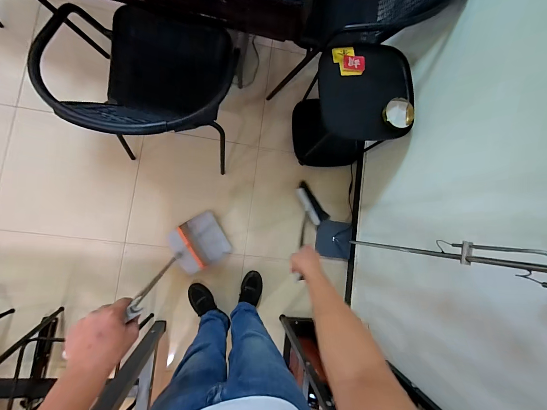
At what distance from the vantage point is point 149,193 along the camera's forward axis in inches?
52.94

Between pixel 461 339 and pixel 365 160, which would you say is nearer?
pixel 461 339

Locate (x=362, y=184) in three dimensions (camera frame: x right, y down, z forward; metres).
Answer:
(0.500, -0.113, 1.385)

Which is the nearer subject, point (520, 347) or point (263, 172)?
point (520, 347)

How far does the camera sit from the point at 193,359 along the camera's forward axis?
2.620 ft

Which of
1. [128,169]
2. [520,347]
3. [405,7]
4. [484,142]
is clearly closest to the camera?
[520,347]

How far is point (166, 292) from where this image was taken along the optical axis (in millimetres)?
1266

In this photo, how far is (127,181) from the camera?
1273 mm

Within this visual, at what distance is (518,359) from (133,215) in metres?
1.524

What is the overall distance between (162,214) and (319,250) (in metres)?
0.900

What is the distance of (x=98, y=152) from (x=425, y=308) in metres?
1.567

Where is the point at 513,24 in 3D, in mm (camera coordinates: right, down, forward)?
(664, -500, 685)

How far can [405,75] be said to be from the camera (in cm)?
100.7

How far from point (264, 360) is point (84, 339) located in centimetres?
44.0

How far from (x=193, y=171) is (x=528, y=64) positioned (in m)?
1.383

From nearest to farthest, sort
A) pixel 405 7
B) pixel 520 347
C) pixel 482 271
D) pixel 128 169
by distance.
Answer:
pixel 520 347
pixel 482 271
pixel 405 7
pixel 128 169

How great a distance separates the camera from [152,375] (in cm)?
111.1

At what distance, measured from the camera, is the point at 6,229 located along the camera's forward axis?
122.4 centimetres

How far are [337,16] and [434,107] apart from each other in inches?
20.33

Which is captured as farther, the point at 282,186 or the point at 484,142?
the point at 282,186

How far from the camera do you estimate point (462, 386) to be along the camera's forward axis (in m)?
0.697

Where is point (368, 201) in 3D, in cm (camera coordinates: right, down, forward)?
(51.2, -1.7, 132.8)

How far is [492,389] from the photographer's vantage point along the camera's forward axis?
62.9 centimetres
